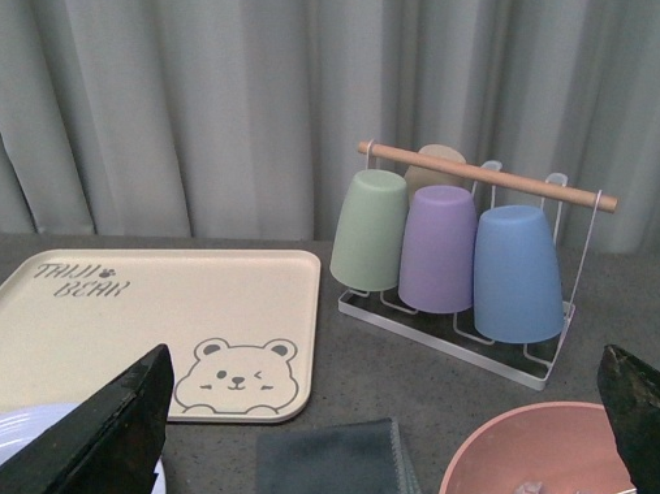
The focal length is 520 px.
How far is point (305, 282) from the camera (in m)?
0.63
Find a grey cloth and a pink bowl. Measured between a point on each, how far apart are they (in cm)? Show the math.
Grey cloth: pixel (336, 485), depth ≈ 38.1 cm
Pink bowl: pixel (559, 443), depth ≈ 34.2 cm
Difference across the image ≈ 15.5 cm
Depth difference = 38.1 - 34.2 = 3.9 cm
Total distance = sqrt(difference across the image^2 + depth difference^2) = sqrt(15.5^2 + 3.9^2) = 16.0 cm
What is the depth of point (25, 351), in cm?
53.4
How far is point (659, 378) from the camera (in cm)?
8.7
